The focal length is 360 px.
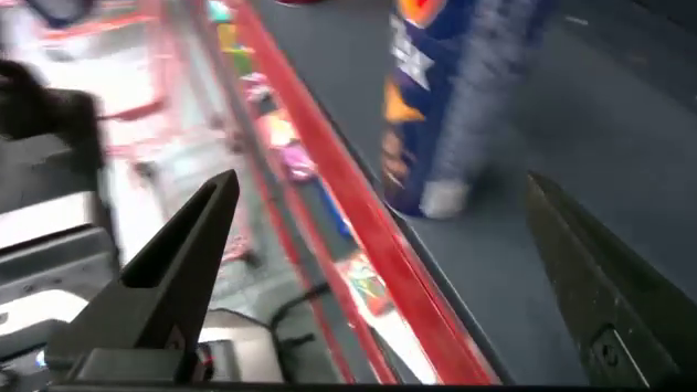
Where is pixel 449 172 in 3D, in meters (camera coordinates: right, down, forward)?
(0.060, -0.014, 0.215)

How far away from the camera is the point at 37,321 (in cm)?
35.8

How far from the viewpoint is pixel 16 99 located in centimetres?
42.3

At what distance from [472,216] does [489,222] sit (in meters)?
0.01

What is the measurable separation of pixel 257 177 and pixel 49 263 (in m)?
0.97

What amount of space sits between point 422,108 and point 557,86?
230mm

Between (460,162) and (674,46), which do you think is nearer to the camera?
(460,162)

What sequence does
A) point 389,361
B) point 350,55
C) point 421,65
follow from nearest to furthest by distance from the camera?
point 421,65
point 350,55
point 389,361

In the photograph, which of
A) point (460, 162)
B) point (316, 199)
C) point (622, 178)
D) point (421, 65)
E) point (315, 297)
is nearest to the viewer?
point (421, 65)

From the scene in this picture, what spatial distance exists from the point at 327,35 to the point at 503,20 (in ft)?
0.90

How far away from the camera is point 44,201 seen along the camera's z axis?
418 millimetres

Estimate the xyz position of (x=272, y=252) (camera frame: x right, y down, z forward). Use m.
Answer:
(-0.259, 0.193, 1.238)

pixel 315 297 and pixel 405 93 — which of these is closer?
pixel 405 93

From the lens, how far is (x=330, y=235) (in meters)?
0.71

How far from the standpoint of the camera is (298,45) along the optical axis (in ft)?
1.21

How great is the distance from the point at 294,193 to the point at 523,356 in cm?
62.8

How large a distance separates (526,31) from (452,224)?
0.453 ft

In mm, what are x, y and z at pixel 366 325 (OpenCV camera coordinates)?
(31, 223, 624)

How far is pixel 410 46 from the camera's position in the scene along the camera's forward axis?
0.16 metres

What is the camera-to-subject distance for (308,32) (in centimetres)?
38.3

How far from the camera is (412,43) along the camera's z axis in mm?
158

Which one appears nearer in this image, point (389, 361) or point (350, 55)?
point (350, 55)

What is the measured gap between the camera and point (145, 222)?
124.1 centimetres
